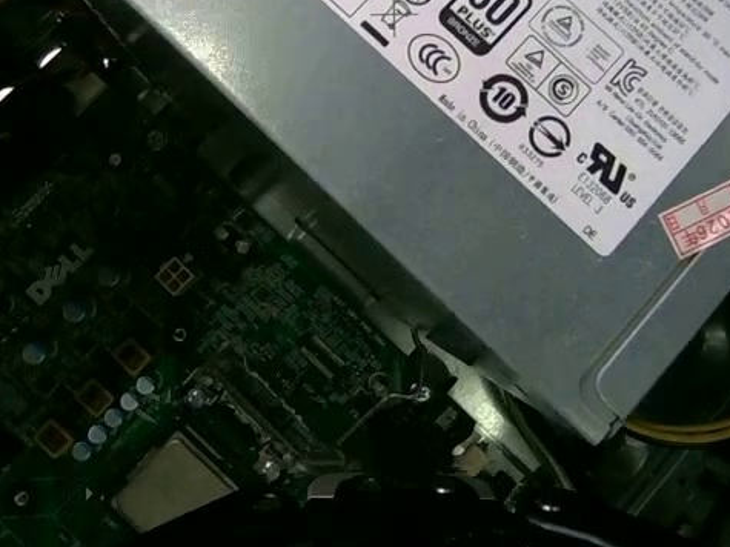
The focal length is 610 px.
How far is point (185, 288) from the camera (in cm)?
21.6
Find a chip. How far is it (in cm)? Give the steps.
Location: (174, 481)
Opposite edges: (136, 527), (203, 460)
Size in pixels = √((203 − 136)² + (527 − 460)²) = 95 px
Real size ≈ 3.2 cm
Depth = focal length × real size ÷ size in pixels = 610 × 3.2 ÷ 95 = 20.5 cm
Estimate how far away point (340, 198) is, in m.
0.082
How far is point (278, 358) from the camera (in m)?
0.218
